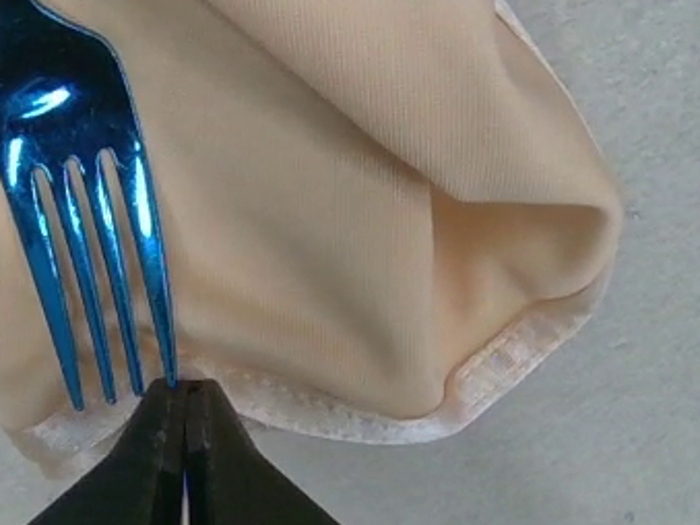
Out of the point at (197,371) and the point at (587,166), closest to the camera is the point at (587,166).
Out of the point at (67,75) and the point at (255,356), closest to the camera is the point at (67,75).
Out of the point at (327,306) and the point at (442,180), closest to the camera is the point at (442,180).
